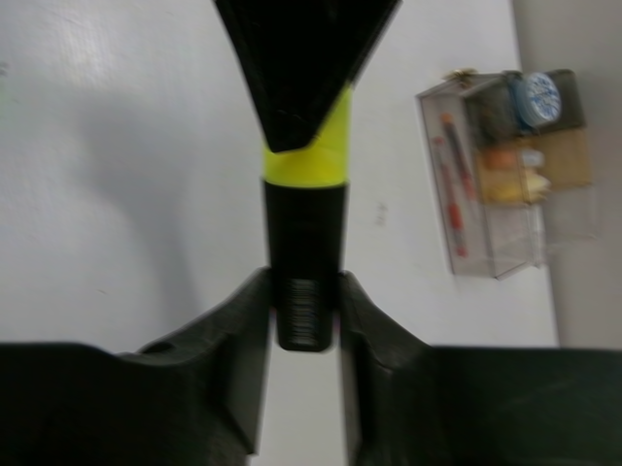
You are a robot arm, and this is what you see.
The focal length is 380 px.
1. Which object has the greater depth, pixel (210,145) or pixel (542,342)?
pixel (542,342)
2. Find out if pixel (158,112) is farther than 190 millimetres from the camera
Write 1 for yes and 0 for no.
1
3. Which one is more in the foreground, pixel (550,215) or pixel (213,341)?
pixel (213,341)
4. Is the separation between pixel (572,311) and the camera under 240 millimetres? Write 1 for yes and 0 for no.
0
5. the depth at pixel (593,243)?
544 millimetres
